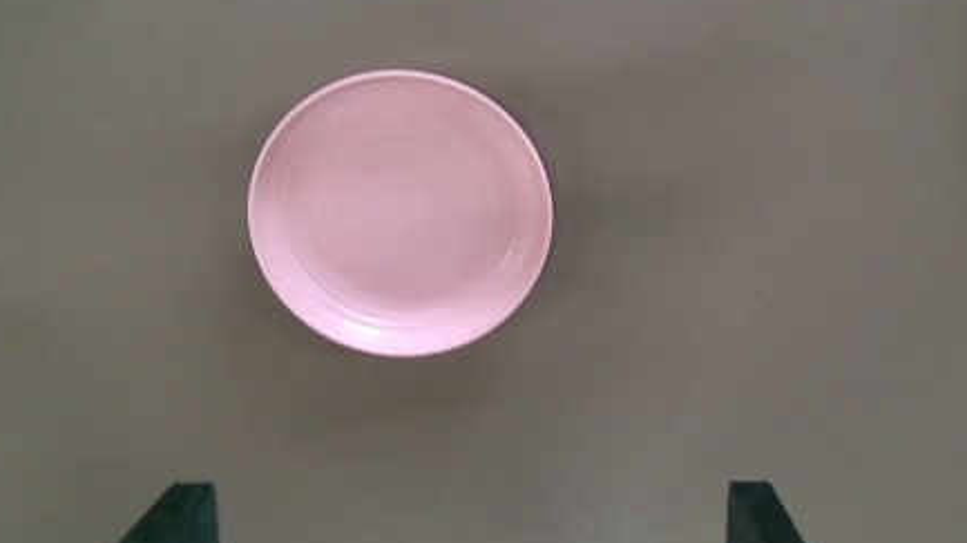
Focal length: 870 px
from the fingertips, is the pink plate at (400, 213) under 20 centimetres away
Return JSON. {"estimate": false}
